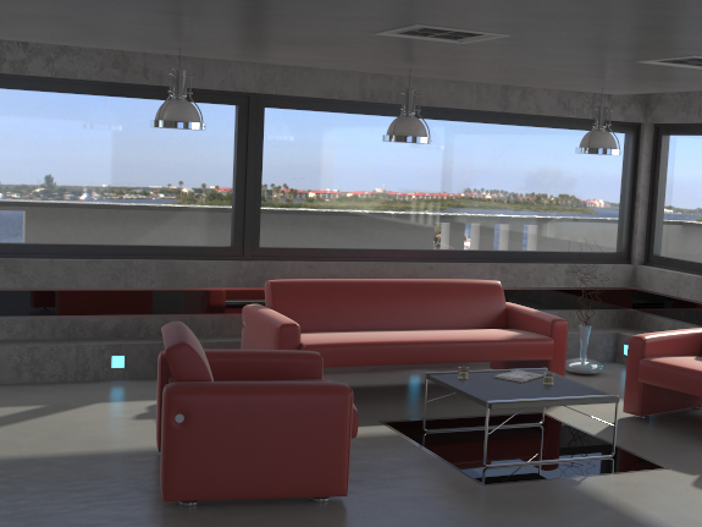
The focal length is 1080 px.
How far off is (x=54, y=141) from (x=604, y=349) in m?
5.67

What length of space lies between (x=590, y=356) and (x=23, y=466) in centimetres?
611

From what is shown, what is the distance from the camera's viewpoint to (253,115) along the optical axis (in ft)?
31.9

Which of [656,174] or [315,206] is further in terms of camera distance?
[656,174]

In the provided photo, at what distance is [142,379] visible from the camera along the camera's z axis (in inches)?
362

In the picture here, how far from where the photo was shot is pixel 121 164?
943 cm

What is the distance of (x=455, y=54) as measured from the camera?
700 cm

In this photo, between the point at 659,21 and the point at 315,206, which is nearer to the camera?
the point at 659,21

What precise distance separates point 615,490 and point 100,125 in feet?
17.5

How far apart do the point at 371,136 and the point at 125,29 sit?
3860 millimetres

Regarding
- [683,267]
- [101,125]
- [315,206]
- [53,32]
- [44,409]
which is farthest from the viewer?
[683,267]

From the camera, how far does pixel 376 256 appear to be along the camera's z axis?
10.3m

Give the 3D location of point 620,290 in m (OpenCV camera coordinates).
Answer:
(2.85, 0.28, 11.30)

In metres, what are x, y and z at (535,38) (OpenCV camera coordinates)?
(1.01, -1.23, 5.86)

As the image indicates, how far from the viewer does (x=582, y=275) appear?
11.1m

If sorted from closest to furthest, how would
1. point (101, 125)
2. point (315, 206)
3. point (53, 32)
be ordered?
point (53, 32)
point (101, 125)
point (315, 206)

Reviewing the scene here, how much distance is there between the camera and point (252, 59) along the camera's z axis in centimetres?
832

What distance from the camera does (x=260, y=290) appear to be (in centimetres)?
985

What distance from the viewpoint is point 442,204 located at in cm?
1059

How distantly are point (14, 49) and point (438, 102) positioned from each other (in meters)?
3.81

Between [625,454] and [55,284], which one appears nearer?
[625,454]

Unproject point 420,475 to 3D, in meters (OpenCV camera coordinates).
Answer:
(0.44, 1.32, 6.73)

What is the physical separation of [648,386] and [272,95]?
13.6ft
